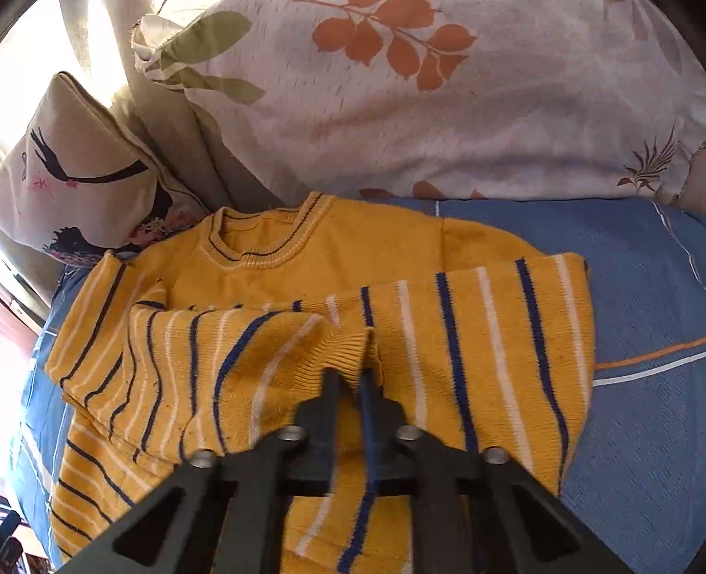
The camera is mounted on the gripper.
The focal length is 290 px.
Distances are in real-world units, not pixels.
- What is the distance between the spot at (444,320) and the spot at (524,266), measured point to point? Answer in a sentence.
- In the real scene, the spot at (444,320) and the spot at (524,266) are separated by 0.052 metres, point to point.
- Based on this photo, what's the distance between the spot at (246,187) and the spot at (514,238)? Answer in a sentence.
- The spot at (514,238) lies at a distance from the spot at (246,187) of about 0.278 metres.
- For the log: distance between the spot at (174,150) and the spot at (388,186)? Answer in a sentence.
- Taking depth into account, the spot at (174,150) and the spot at (388,186) are 0.236 metres apart.
